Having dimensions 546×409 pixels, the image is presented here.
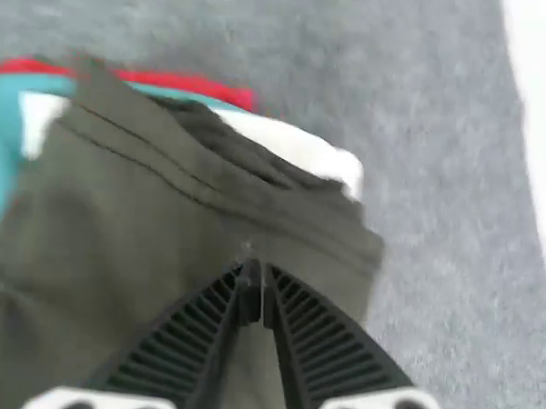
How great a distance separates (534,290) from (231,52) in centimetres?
27.2

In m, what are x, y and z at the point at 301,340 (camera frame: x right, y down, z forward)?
(0.007, 0.032, 0.097)

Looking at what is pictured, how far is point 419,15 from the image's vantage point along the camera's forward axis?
0.272 metres

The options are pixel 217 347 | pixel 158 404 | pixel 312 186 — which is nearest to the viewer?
pixel 158 404

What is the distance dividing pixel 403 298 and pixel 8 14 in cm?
26.4

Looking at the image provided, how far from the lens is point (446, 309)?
0.273 m

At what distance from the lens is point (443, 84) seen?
27.6cm

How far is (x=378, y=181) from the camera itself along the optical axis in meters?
0.258

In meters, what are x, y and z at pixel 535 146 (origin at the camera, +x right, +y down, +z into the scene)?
(0.194, -0.043, 0.297)

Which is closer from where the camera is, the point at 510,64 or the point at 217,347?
the point at 217,347

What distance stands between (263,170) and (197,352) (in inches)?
4.07

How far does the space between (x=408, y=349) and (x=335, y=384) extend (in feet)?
0.665

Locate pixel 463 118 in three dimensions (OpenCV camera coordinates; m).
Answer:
(0.132, -0.060, 0.281)

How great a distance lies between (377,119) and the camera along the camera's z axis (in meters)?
0.258

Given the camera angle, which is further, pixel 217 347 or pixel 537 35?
pixel 537 35

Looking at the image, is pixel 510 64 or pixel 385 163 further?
pixel 510 64

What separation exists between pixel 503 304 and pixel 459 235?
0.063 m

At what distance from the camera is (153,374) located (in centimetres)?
8.3

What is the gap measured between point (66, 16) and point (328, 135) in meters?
0.148

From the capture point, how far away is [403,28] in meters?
0.267

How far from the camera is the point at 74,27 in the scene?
203 millimetres

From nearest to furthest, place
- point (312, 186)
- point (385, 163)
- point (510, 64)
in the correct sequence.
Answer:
point (312, 186), point (385, 163), point (510, 64)

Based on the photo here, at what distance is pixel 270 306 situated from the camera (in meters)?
0.119
